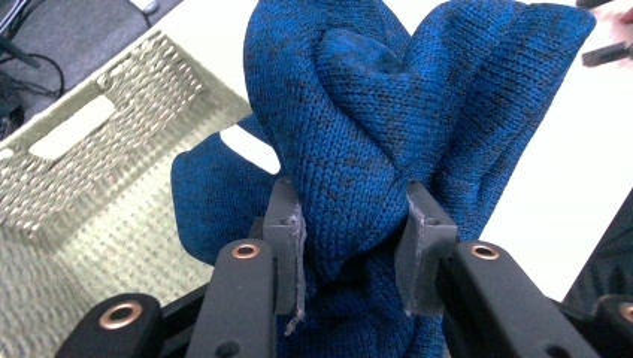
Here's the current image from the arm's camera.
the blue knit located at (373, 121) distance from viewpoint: 83 millimeters
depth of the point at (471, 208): 99 millimeters
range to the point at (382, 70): 89 millimeters
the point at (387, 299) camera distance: 94 millimeters
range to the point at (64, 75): 1269 millimeters
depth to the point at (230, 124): 396 millimeters
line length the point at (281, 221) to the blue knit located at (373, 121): 34 millimeters
